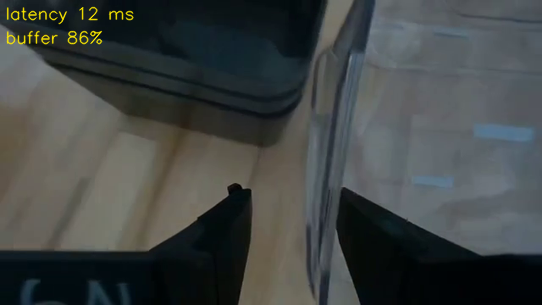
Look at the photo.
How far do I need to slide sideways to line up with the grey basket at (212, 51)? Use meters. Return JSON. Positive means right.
{"right_m": -0.08}
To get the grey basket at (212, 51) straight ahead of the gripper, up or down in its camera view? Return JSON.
{"result": "up"}
